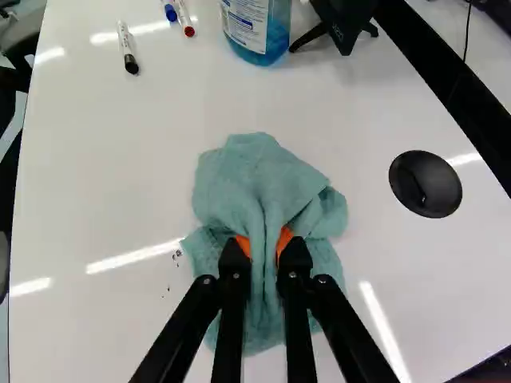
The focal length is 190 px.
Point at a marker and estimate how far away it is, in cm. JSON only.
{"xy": [130, 63], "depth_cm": 28.3}
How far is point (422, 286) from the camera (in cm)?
19.9
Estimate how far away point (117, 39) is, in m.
0.323
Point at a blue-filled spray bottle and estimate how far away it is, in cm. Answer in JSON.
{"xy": [256, 24], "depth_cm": 24.3}
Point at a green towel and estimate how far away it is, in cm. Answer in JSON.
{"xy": [254, 189], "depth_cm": 16.4}
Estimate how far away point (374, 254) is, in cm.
20.9
